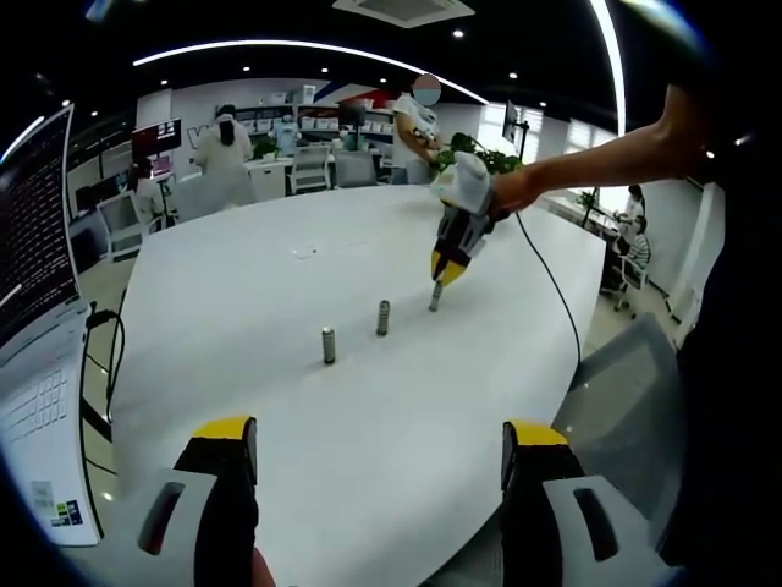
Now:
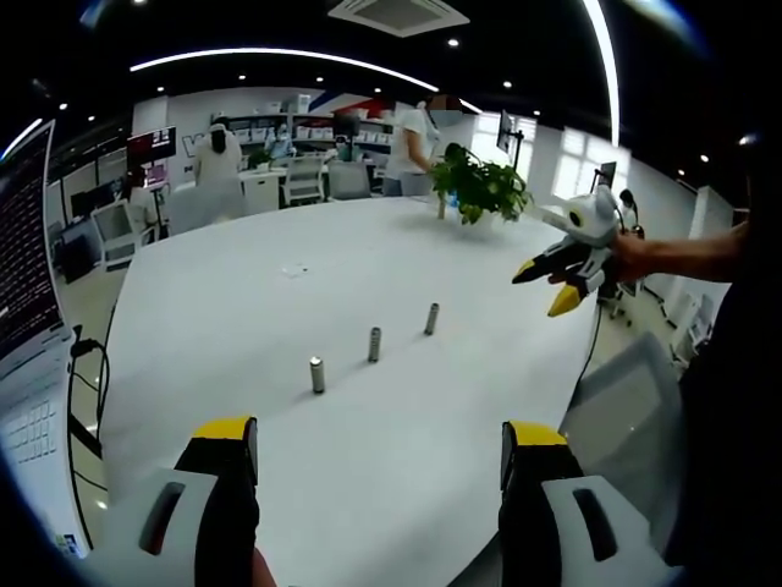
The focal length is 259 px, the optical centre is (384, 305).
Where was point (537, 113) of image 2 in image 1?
[543, 104]
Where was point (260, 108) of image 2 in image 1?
[265, 99]
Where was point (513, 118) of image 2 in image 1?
[519, 109]
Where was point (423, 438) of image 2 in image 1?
[430, 406]
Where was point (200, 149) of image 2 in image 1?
[206, 141]
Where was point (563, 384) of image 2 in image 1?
[564, 367]
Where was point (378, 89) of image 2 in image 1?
[383, 80]
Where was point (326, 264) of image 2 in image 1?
[335, 247]
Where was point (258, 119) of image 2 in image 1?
[263, 110]
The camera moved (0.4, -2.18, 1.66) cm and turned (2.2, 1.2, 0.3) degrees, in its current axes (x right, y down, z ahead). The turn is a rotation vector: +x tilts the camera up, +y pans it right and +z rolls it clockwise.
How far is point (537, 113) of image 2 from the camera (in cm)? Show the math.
In image 1: (543, 104)
Lens distortion: too large to triangulate
Depth by eye ≈ 367.3 cm
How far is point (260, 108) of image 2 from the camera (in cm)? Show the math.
In image 1: (265, 99)
Lens distortion: too large to triangulate
Depth by eye ≈ 385.3 cm
